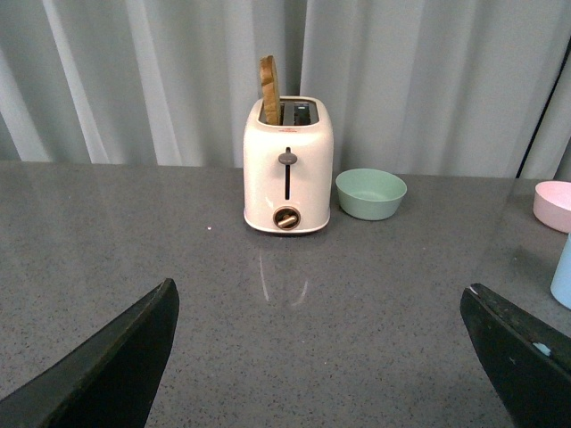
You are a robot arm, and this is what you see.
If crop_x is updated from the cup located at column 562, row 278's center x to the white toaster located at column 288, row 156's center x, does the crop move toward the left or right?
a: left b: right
a
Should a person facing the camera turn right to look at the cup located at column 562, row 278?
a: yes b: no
b
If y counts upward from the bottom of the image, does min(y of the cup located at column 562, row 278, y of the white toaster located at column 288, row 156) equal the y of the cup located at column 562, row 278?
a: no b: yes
b
